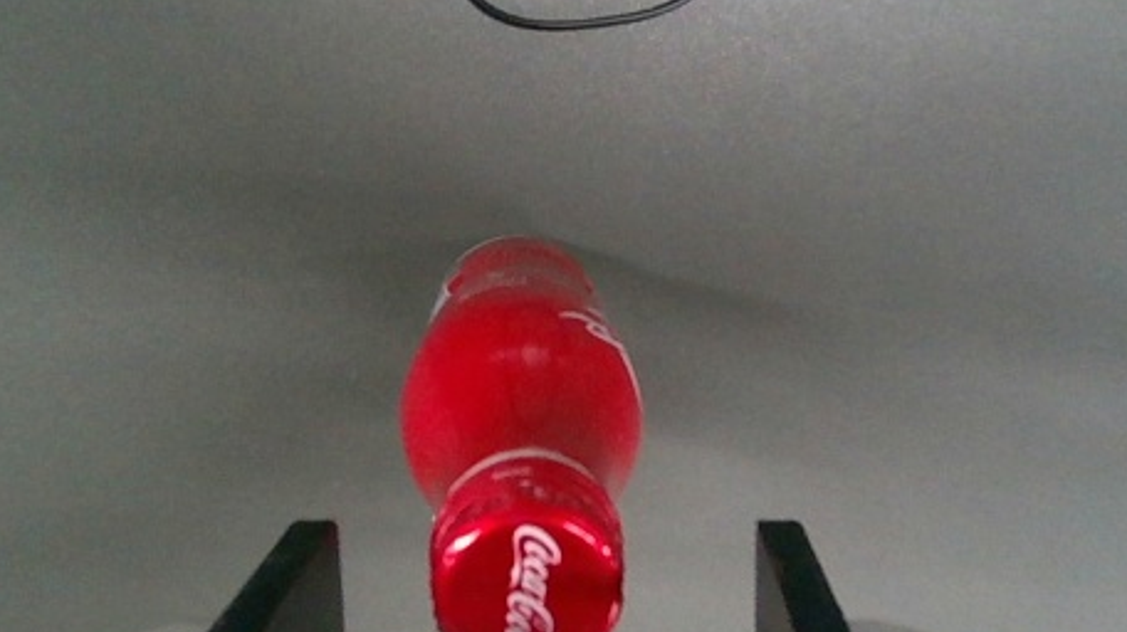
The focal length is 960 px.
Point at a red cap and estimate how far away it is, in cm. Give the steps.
Position in the image: (525, 544)
Endpoints: (431, 566), (621, 566)
Apparent size = 621 - 431 = 190 px
Real size ≈ 2.7 cm
Distance = focal length * real size / apparent size = 960 * 2.7 / 190 = 13.6 cm
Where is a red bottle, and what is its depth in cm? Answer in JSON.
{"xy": [520, 396], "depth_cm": 19.0}
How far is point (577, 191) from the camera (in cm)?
30.4
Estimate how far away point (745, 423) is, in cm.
32.0
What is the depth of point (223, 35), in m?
0.287
